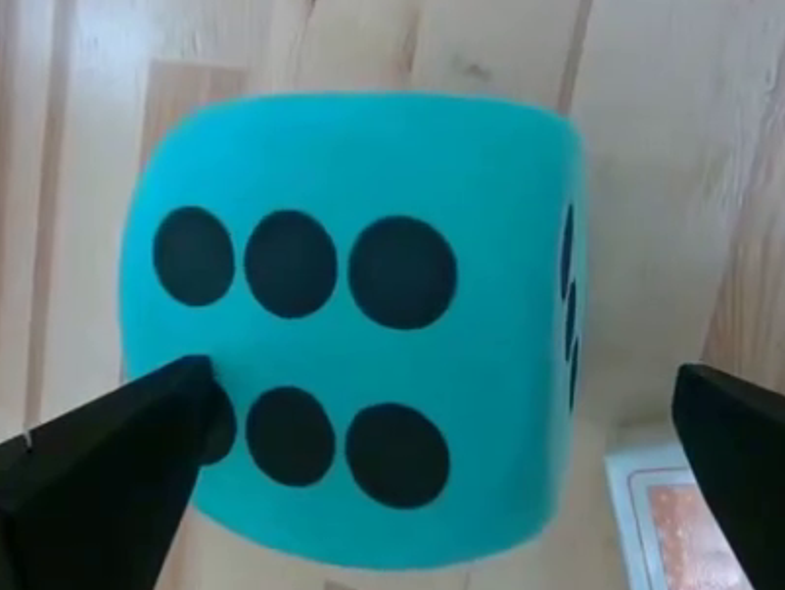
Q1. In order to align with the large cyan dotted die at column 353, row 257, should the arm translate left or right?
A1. Left

